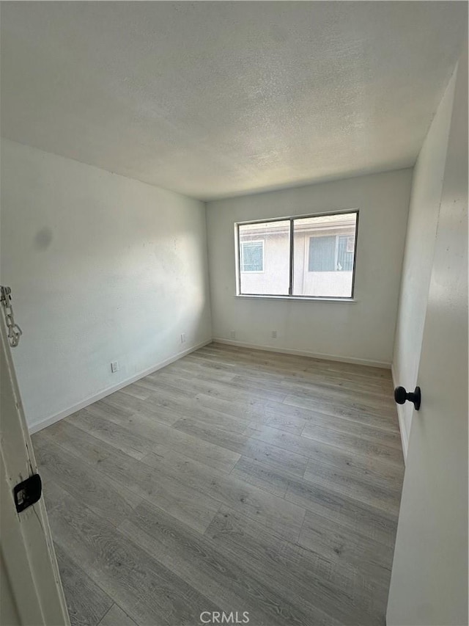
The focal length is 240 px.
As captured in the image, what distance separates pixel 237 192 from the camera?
141 inches

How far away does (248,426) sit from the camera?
2.23 metres

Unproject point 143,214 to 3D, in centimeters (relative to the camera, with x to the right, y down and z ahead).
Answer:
(-115, -124, 308)

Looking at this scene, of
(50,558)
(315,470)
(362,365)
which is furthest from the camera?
(362,365)

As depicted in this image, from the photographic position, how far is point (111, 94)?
4.78 ft

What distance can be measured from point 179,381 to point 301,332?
1950 mm

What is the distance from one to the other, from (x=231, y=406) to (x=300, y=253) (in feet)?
7.87

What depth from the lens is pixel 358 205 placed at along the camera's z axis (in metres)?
3.13

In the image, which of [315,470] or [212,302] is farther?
[212,302]

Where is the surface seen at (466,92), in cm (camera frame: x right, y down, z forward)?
(55, -52, 58)

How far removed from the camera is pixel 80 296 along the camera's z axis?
2.52 metres

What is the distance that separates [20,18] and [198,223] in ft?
10.0

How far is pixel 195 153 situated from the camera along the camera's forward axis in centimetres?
226

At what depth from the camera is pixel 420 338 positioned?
1.63 m

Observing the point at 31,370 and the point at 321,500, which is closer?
the point at 321,500

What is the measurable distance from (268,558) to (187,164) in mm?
3113

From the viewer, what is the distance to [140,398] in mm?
2738

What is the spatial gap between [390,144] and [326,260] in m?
1.52

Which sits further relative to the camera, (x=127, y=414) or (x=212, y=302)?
(x=212, y=302)

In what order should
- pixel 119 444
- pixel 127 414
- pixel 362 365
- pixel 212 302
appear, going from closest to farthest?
1. pixel 119 444
2. pixel 127 414
3. pixel 362 365
4. pixel 212 302

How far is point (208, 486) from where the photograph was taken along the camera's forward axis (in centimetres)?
163

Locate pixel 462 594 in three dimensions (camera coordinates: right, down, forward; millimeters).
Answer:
(380, 468, 406)

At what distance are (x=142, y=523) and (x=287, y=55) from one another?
2.62 metres
